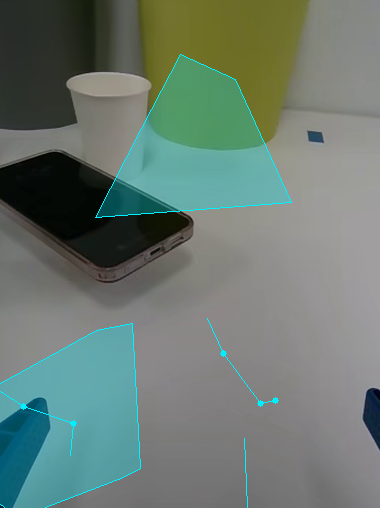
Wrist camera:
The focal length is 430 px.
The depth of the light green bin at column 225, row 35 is 41.8 centimetres.
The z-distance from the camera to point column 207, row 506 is 17.5 centimetres.
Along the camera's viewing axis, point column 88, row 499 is 17.6 centimetres out.
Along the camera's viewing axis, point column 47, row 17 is 45.3 centimetres out.
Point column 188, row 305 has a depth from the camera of 27.8 centimetres.
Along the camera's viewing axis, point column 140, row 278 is 29.9 centimetres out.
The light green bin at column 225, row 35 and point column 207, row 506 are 39.8 centimetres apart.
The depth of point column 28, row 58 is 46.6 centimetres.
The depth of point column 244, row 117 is 47.4 centimetres.
